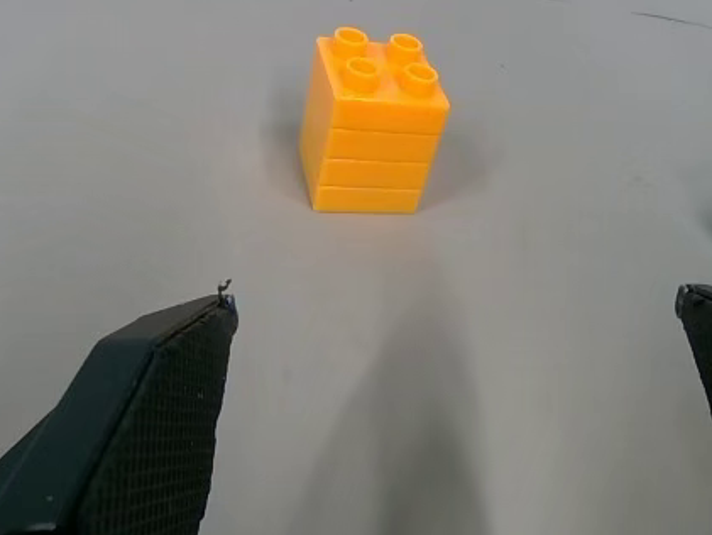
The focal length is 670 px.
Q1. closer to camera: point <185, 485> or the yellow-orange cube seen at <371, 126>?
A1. point <185, 485>

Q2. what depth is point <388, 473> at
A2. around 139 mm

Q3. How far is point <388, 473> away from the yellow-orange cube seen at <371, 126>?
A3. around 87 mm

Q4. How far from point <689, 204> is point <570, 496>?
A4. around 146 mm

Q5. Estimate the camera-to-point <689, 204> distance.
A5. around 241 mm

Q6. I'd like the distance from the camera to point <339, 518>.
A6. around 130 mm

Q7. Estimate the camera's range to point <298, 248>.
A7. around 186 mm

